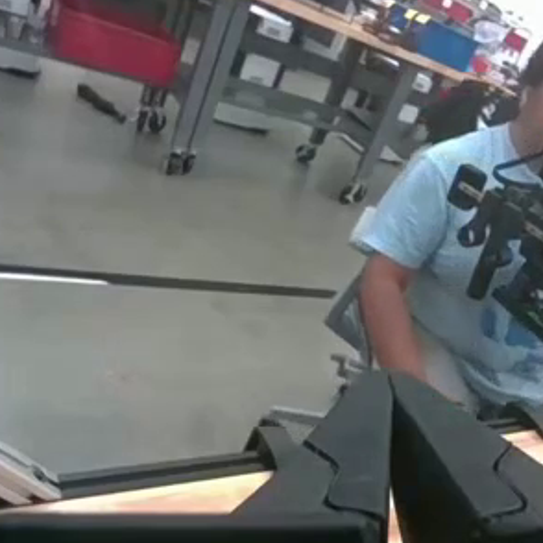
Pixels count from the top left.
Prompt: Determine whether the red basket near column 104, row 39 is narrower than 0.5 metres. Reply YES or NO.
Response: YES.

